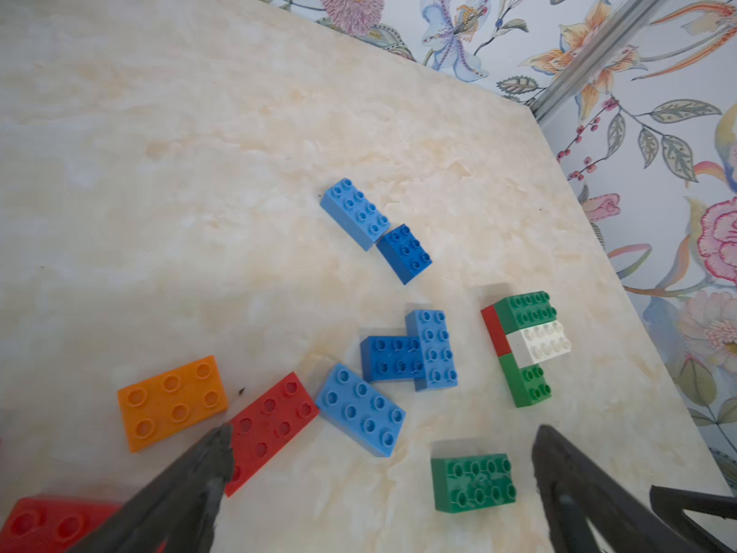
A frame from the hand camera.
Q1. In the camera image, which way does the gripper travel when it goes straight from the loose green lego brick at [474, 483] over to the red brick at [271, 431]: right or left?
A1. left

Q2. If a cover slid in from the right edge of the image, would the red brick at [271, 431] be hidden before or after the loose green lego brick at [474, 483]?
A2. after

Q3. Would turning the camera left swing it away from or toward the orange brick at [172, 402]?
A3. toward

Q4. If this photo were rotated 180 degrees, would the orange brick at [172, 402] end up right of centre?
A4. yes

